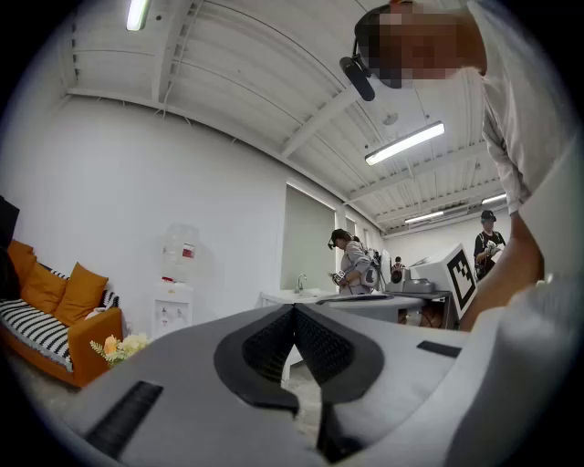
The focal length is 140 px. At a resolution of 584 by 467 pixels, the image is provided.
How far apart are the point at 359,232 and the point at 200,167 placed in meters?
3.97

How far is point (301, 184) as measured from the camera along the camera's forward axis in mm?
2472

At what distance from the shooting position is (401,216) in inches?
136.81

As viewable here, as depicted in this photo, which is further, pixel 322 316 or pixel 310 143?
pixel 310 143

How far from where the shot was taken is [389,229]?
469.4 centimetres

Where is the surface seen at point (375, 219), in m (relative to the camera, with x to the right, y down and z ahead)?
(2.661, -0.454, 4.016)

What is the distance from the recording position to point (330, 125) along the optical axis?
167.1 cm

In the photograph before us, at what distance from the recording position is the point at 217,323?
0.242 ft

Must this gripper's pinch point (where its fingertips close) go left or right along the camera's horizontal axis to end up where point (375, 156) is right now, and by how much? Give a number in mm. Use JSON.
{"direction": "right", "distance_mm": 1172}

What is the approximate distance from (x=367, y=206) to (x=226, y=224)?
3.61 m

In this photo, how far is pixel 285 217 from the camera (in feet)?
6.97

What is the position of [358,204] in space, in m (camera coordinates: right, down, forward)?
(1.706, -0.748, 3.341)

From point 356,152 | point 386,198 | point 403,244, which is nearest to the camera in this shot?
point 356,152

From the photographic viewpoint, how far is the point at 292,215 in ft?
7.32

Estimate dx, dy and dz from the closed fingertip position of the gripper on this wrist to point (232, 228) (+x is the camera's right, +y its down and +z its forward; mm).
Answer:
(-690, -110, 1376)

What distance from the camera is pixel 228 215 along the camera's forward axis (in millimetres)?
1487

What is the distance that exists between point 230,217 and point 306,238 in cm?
127.9

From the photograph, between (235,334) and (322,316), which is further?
(322,316)

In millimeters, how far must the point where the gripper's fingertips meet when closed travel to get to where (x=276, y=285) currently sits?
1700

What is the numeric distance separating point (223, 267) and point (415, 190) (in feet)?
13.92

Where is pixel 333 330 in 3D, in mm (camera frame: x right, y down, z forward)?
(23, 54, 65)

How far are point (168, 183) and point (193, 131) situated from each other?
87.5cm

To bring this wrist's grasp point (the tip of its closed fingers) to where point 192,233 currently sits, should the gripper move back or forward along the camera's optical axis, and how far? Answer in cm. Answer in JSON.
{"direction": "forward", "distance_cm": 89.3}

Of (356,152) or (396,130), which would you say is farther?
(356,152)

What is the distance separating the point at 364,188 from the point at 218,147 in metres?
2.91

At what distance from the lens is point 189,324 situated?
77.6 centimetres

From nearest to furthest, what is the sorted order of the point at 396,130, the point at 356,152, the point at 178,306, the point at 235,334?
the point at 235,334
the point at 178,306
the point at 396,130
the point at 356,152
